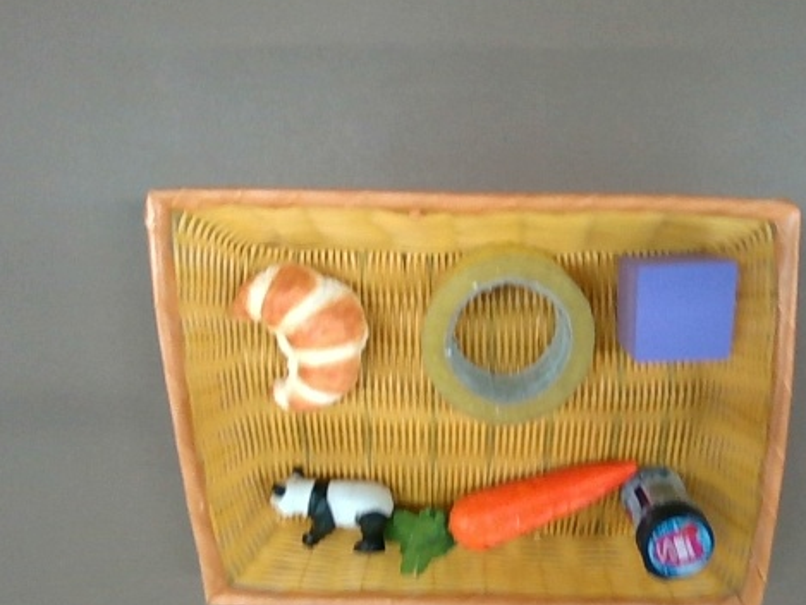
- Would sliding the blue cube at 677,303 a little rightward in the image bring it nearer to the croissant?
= no
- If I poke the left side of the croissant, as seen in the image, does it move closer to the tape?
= yes
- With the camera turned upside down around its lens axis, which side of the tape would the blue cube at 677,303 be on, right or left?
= left
